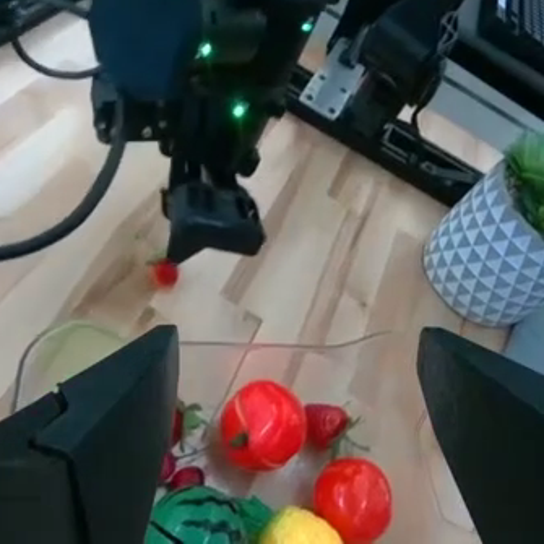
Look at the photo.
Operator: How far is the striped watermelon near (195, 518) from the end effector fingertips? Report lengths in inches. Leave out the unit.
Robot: 8.6
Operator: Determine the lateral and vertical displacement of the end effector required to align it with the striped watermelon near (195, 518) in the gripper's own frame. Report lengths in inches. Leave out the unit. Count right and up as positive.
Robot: (-1.6, -6.9)
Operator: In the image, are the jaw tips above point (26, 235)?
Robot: no
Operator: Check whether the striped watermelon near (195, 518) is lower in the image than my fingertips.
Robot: yes
